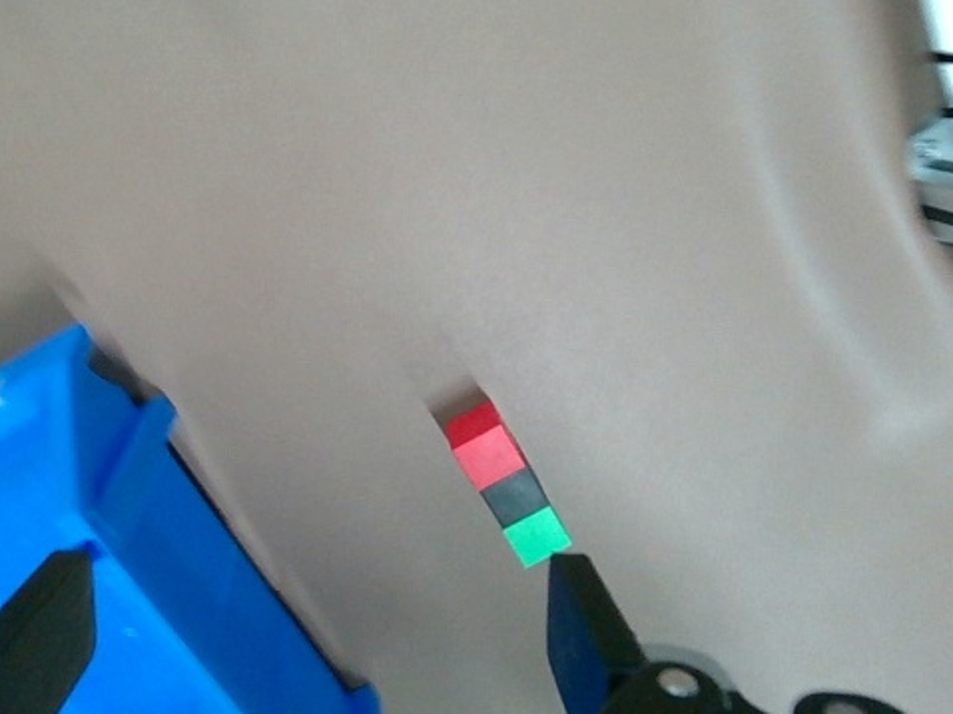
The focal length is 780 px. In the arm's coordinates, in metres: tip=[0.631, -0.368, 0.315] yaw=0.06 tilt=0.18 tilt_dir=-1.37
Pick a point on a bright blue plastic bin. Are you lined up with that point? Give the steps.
Bright blue plastic bin: at (170, 621)
Spot straight below the gripper: (340, 277)
Offset right in the image ≈ -0.076 m
Offset up in the image ≈ -0.119 m
Image right, in the arm's axes = (cos(yaw), sin(yaw)) = (cos(0.06), sin(0.06)) = (0.998, 0.060)
Image up, in the arm's axes = (-sin(yaw), cos(yaw)) = (-0.060, 0.998)
Move = offset right × image right + offset up × image up = -0.076 × (0.998, 0.060) + (-0.119) × (-0.060, 0.998) = (-0.069, -0.123) m
Target = tip + move = (0.631, -0.368) + (-0.069, -0.123) = (0.562, -0.491) m
Length of the move = √((-0.069)² + (-0.123)²) = 0.141 m
Lined up (within 0.02 m)? 0.141 ≥ 0.02, so no
